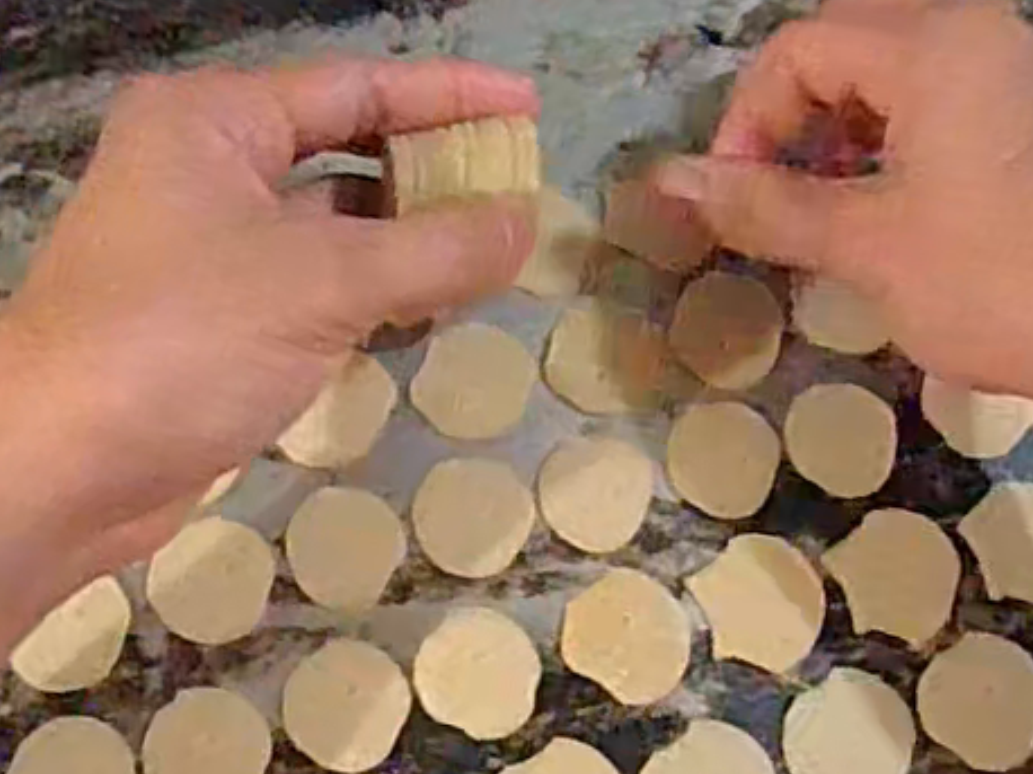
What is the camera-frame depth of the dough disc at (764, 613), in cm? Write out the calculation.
Edges: (685, 586), (824, 586)
Actual size across the line of sight ≈ 3.5 cm
Apparent size = 824 - 685 = 139 px
Focal length ≈ 1300 px
Depth = focal length · actual size / apparent size = 1300 · 3.5 / 139 = 32.7 cm
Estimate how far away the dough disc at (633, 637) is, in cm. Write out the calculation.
Edges: (625, 568), (625, 706)
Actual size across the line of sight ≈ 3.5 cm
Apparent size = 706 - 568 = 138 px
Depth = focal length · actual size / apparent size = 1300 · 3.5 / 138 = 33.0 cm
